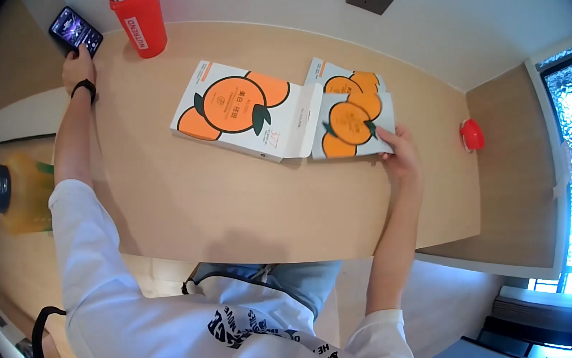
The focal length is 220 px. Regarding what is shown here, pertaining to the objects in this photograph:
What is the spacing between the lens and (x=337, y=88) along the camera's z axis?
0.422m

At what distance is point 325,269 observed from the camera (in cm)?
57.8

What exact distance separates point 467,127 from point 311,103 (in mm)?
557

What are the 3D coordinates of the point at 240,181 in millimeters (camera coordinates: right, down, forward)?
(-74, 5, 359)

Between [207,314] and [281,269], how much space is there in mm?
339

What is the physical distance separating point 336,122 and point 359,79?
5.93 inches

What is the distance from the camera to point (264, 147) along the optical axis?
13.86 inches

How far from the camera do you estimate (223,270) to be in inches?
20.41

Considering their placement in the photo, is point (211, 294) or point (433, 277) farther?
point (433, 277)

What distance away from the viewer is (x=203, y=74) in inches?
13.38

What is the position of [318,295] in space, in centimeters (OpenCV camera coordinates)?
(8.9, 32.1, 54.8)

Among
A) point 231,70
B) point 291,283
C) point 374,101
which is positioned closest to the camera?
point 231,70

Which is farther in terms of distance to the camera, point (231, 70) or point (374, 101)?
point (374, 101)

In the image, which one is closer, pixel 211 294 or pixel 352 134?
pixel 352 134

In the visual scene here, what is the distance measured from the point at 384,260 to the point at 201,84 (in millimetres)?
453

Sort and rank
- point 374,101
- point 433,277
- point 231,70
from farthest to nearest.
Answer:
1. point 433,277
2. point 374,101
3. point 231,70

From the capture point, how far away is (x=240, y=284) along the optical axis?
1.631 feet

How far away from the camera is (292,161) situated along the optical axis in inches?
15.35

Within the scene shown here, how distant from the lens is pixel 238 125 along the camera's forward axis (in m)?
0.345

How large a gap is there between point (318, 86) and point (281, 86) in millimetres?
65

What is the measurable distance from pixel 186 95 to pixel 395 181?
1.392 feet

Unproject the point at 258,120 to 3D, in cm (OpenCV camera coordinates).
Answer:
(-4.5, -9.5, 35.5)

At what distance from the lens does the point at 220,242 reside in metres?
0.343
